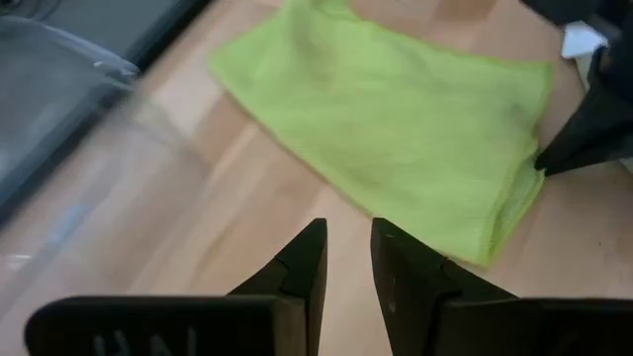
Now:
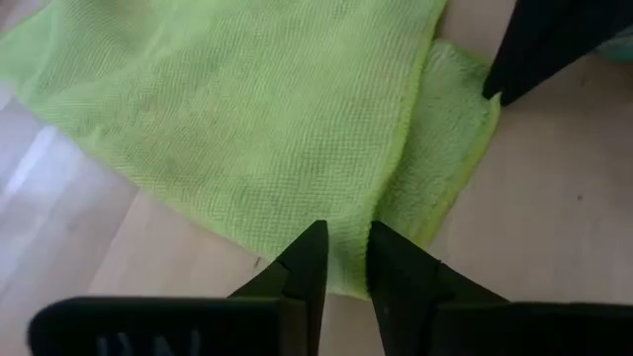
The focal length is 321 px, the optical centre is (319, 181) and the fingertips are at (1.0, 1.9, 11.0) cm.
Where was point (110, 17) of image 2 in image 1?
[306, 58]
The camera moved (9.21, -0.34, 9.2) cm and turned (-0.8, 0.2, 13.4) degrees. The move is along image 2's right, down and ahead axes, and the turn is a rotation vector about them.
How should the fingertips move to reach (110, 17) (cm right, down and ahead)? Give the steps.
Same point in image 1: (306, 58)
Lens distortion: small
Without the rotation = (306, 58) rotated by (0.8, -0.2, -13.4) degrees = (276, 59)
Shift in x = 276 - 110 = 166 px
Pixels from centre = 276 - 319 = -43 px
Depth = (focal length * move right - pixels from centre * move ahead) / shift = (321 * 9.21 - (-43) * 9.2) / 166 = (2956.41 - (-395.6)) / 166 = 3352.01 / 166 = 20.2 cm
Right of the camera ≈ -13.3 cm
Down from the camera ≈ -10.4 cm
From the fingertips = (right, down, depth) - fingertips = (-13.3, -10.4, 20.2) - (1.0, 1.9, 11.0) = (-14.3, -12.3, 9.2) cm
Would closing now pinch that exact spot? no
